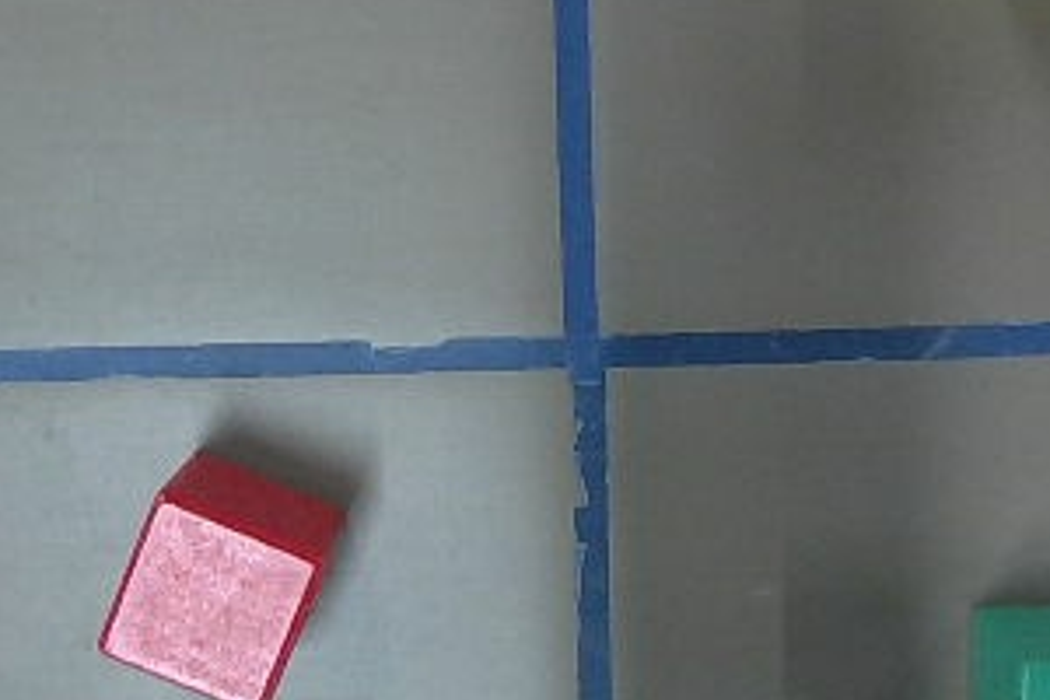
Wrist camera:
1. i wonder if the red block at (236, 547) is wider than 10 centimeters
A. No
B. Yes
A
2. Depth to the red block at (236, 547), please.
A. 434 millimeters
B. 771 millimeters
A
